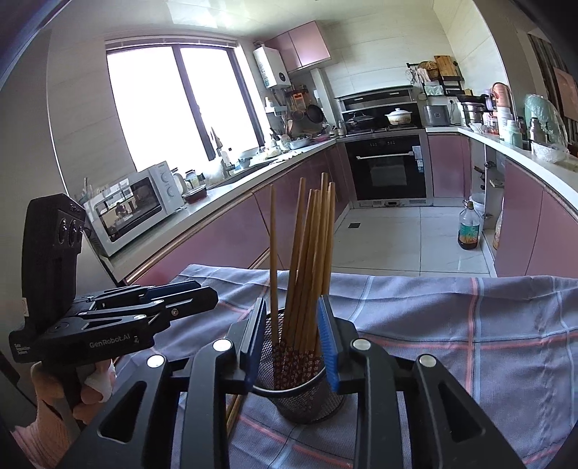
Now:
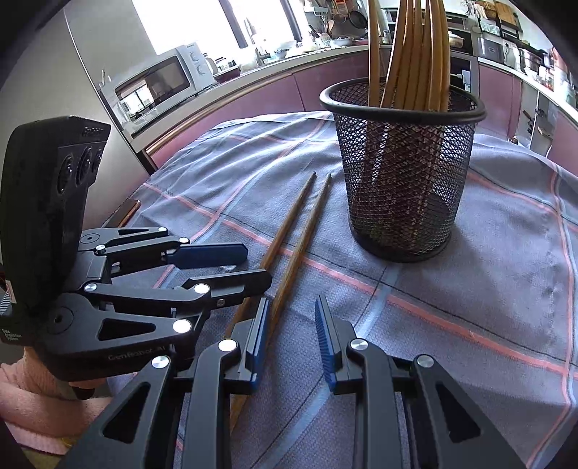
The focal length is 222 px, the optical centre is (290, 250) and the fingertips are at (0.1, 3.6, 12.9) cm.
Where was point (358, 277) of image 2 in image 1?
[277, 434]
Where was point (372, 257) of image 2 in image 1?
[286, 421]
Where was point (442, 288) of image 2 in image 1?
[328, 440]
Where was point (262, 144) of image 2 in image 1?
[219, 310]
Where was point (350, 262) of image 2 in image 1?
[272, 425]
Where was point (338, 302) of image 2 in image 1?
[265, 447]
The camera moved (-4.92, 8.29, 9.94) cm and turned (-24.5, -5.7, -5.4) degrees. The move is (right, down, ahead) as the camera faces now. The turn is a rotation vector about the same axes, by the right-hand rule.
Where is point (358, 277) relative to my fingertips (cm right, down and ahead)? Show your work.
Match in image 1: (277, 434)
Lens distortion: too large to triangulate
Estimated depth ≈ 13.3 cm
Right of the camera ≈ 4.2 cm
Down from the camera ≈ 1.7 cm
From the fingertips = (right, down, depth) − fingertips = (4.2, 1.7, 13.3) − (0.1, 3.6, 12.9) = (4.1, -1.9, 0.4) cm
Between the fingers? maybe
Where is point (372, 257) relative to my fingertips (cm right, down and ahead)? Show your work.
Match in image 1: (286, 421)
Lens distortion: too large to triangulate
Estimated depth ≈ 13.8 cm
Right of the camera ≈ 5.3 cm
Down from the camera ≈ 0.5 cm
From the fingertips = (right, down, depth) − fingertips = (5.3, 0.5, 13.8) − (0.1, 3.6, 12.9) = (5.2, -3.1, 0.9) cm
Between the fingers? no
